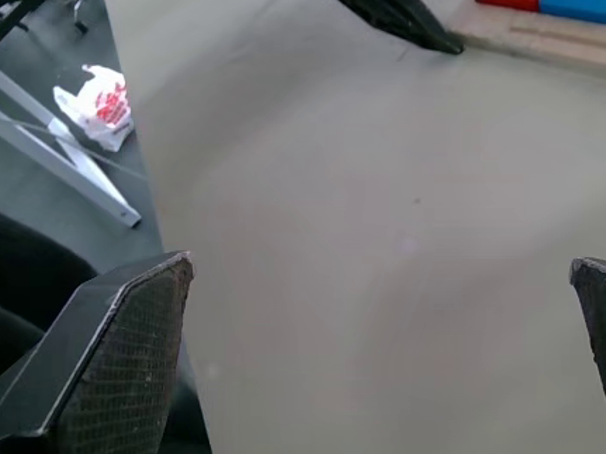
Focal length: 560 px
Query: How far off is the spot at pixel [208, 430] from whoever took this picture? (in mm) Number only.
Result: 204
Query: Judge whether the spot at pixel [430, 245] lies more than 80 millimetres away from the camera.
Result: Yes
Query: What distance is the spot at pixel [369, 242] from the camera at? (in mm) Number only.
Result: 209
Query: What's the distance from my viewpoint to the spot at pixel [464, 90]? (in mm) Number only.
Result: 227
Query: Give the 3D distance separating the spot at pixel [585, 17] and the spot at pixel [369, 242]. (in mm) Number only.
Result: 119
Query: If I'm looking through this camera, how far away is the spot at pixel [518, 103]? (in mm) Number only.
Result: 208
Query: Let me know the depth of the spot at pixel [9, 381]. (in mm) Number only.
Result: 64
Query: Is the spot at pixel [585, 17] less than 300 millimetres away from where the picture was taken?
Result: Yes
